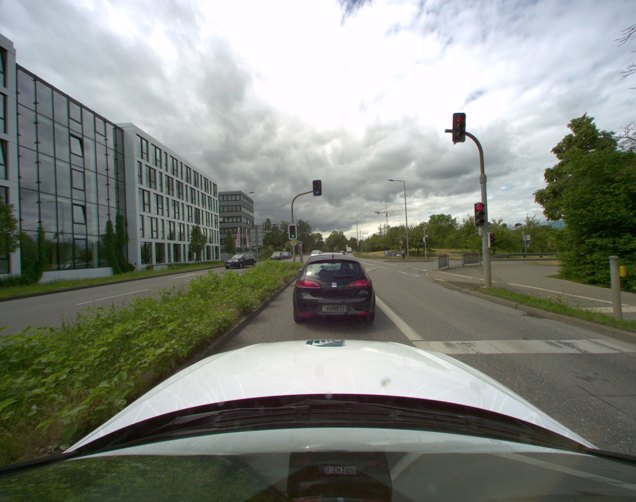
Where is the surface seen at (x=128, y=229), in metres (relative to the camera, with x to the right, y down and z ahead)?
(-24.76, -2.55, 30.32)

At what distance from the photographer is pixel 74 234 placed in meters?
23.9

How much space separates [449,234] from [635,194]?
44.0m

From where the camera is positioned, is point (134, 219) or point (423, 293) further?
point (134, 219)

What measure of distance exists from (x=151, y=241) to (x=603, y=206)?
42.0 m

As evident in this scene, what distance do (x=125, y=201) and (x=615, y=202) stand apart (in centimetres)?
4205

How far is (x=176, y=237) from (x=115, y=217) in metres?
8.87

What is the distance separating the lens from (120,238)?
95.5 feet

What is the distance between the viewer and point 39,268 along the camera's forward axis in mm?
20631

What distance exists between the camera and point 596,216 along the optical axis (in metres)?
9.41

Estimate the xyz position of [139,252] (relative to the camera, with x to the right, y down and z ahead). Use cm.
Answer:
(-2361, 34, 3078)

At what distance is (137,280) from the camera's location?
14330mm

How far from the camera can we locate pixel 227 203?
239ft

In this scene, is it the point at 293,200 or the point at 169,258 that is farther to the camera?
the point at 169,258

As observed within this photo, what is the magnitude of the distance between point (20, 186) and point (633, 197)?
36906mm

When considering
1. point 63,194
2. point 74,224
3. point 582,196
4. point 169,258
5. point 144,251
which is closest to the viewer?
point 582,196

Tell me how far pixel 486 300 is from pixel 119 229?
3710 centimetres

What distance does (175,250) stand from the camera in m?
38.5

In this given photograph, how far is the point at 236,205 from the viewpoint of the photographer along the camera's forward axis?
7301 cm

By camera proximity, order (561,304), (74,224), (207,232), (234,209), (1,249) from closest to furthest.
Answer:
(561,304)
(1,249)
(74,224)
(207,232)
(234,209)

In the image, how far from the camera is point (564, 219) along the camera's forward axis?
32.9 ft

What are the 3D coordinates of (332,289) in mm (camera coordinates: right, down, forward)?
(192, 770, 4630)

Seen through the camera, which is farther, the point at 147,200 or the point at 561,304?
the point at 147,200
